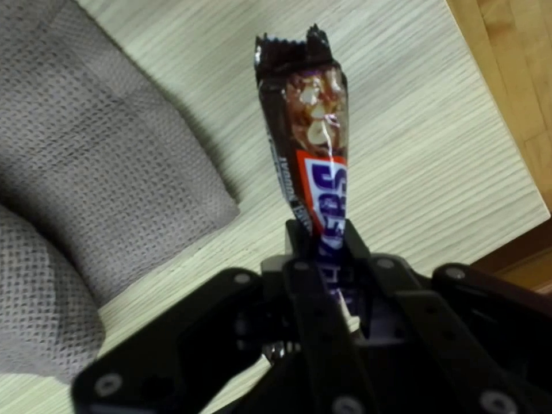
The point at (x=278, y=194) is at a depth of 10.7 in.
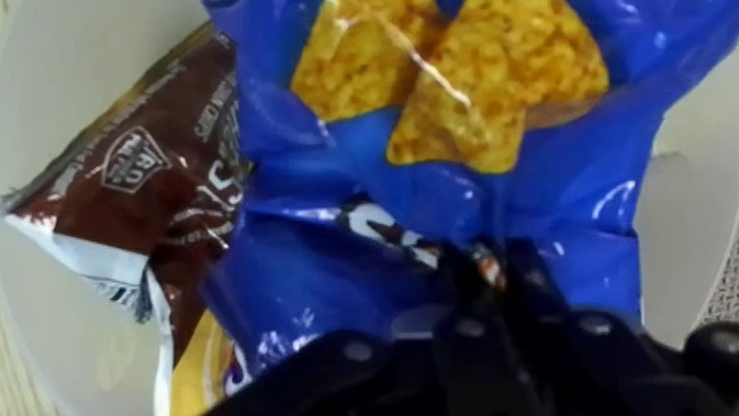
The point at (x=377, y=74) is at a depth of 5.6 in.
